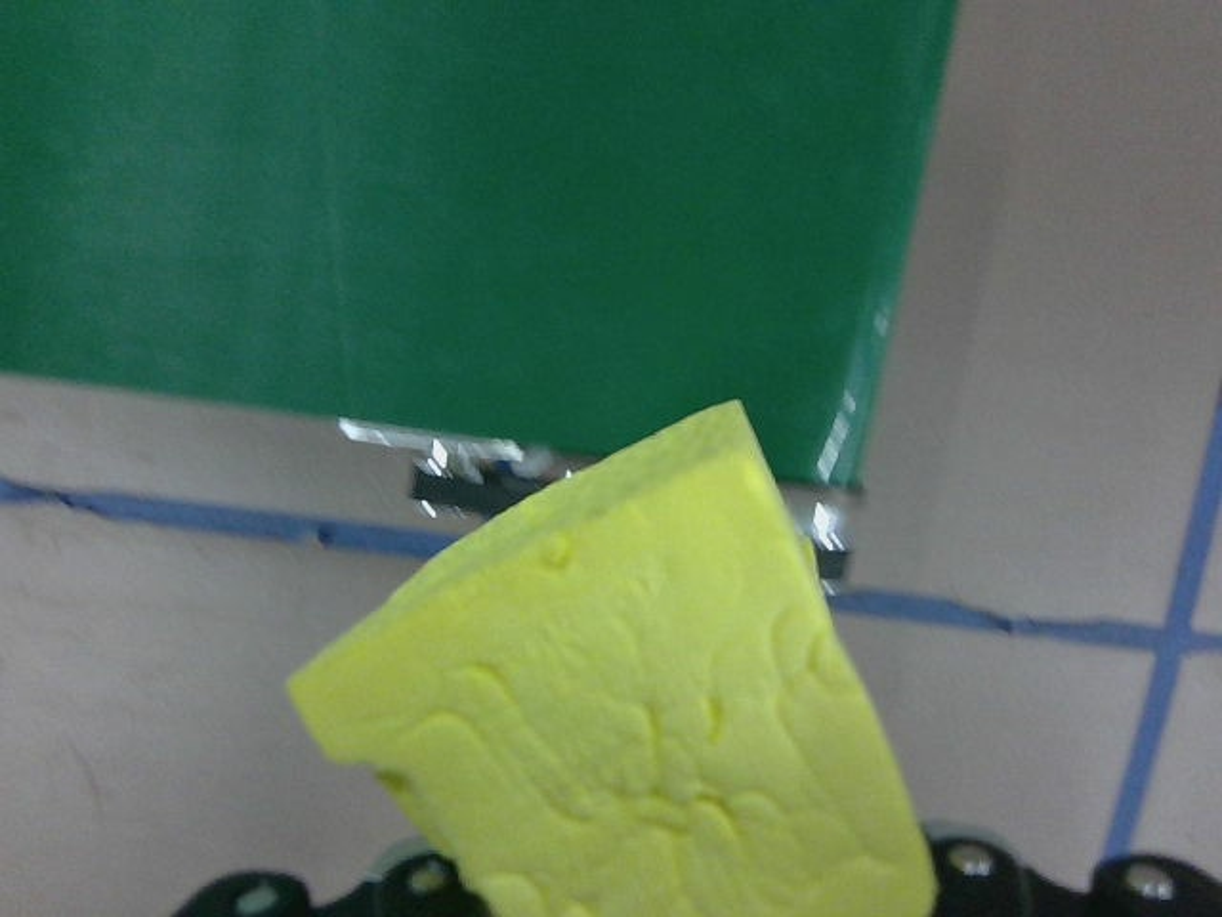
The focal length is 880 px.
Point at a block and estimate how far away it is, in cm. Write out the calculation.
Pixel: (631, 746)
Edges: (437, 848), (843, 649)
Span in the image = sqrt((843 - 437)^2 + (848 - 649)^2) = 452 px
Real span ≈ 5.5 cm
Depth = focal length * real span / span in the image = 880 * 5.5 / 452 = 10.7 cm
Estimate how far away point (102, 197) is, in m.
0.208
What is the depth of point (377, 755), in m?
0.107
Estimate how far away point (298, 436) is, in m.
0.293
